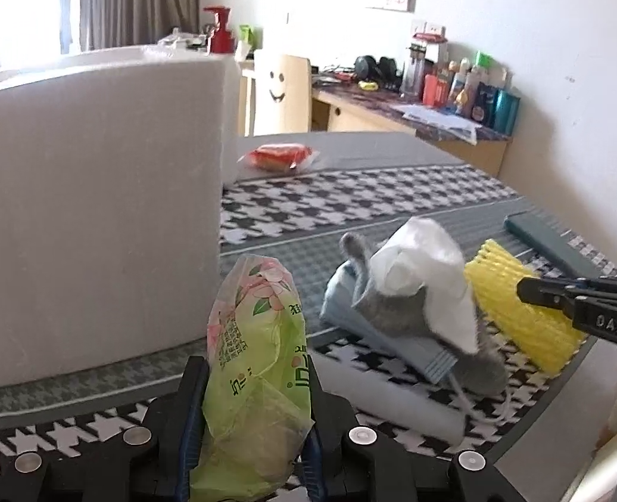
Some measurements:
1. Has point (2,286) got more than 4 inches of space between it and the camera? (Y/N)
Y
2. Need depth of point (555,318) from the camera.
It's roughly 8.9 inches from the lens.
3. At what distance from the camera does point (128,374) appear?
Approximately 7.2 inches.
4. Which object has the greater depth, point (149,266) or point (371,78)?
Point (371,78) is deeper.
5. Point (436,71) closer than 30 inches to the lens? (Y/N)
N
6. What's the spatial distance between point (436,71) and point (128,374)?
Close to 55.5 inches.
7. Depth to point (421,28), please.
Its depth is about 50.9 inches.
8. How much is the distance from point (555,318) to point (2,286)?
I'd say 13.5 inches.
